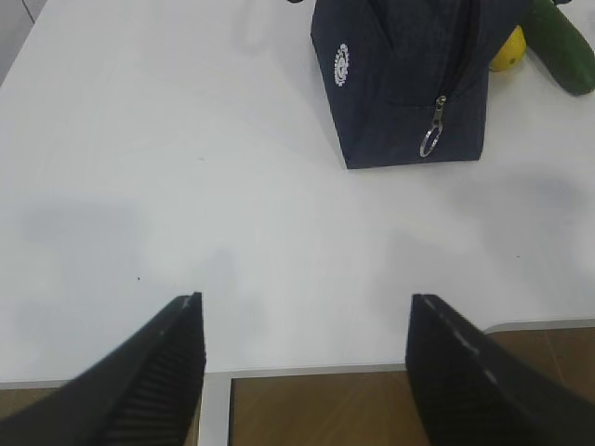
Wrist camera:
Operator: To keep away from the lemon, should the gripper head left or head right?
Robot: left
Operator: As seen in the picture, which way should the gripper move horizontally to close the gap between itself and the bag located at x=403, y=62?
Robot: right
